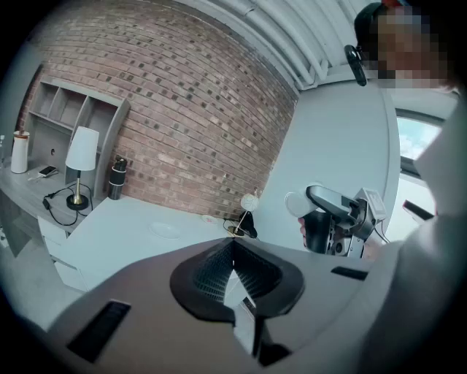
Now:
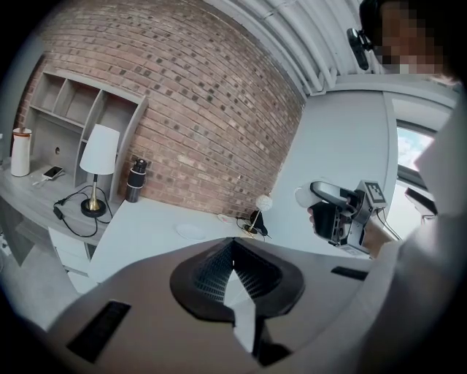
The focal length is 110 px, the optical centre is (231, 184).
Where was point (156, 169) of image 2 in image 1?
[138, 167]
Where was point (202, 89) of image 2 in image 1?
[182, 88]
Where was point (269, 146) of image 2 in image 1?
[258, 143]
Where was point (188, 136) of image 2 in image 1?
[168, 134]
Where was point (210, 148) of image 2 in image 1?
[191, 146]
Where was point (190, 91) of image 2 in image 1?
[170, 91]
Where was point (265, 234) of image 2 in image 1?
[255, 236]
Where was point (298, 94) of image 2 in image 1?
[289, 89]
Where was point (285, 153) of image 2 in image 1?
[277, 151]
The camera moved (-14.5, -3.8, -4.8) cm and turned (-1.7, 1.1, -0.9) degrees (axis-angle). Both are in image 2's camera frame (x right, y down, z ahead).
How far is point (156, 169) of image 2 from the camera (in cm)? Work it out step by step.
Same point in image 1: (138, 167)
Lens distortion: too large to triangulate
Depth ≈ 63.6 cm
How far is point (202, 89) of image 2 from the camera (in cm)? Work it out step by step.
Same point in image 1: (182, 88)
Lens distortion: too large to triangulate
Depth ≈ 60.7 cm
